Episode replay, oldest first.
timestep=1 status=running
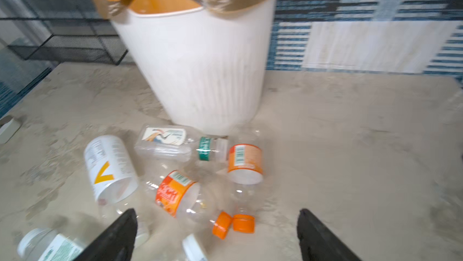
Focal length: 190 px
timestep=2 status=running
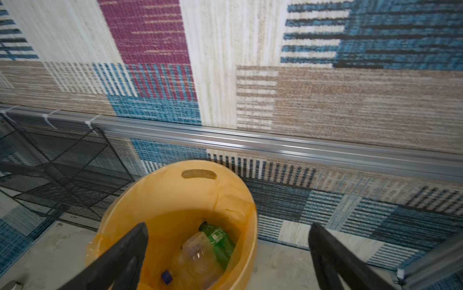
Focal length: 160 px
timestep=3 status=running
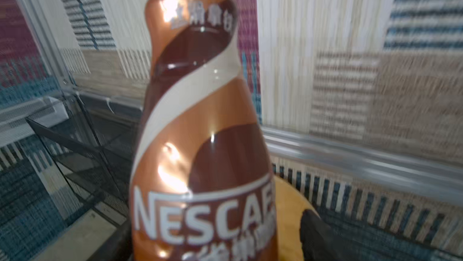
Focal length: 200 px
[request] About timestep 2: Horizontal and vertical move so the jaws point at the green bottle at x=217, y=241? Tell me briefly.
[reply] 2.6 cm to the left and 32.4 cm down.
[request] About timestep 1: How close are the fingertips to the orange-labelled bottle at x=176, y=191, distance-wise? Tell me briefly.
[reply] 18.6 cm, roughly.
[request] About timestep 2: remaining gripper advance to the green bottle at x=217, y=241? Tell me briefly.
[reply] About 21.6 cm along the axis.
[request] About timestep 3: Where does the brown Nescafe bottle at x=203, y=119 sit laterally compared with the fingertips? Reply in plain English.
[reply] 0.5 cm to the left to line up with the brown Nescafe bottle at x=203, y=119.
